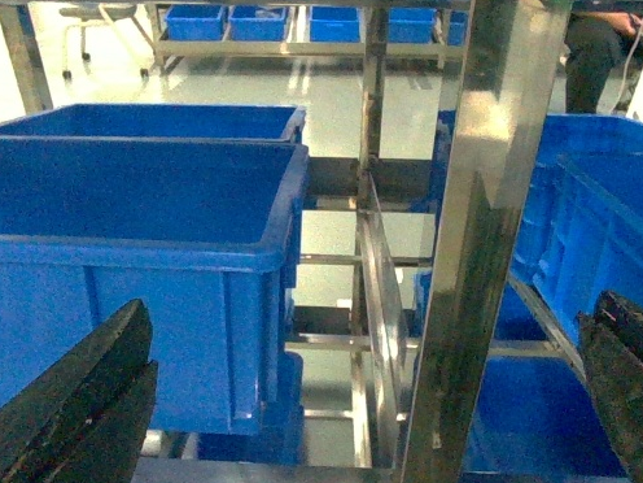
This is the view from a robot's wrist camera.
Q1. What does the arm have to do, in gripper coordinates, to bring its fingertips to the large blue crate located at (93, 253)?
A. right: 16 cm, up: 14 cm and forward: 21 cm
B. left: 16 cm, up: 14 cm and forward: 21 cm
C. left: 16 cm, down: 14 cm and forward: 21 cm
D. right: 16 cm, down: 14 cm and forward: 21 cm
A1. C

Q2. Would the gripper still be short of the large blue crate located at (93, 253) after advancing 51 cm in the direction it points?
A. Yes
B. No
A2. B

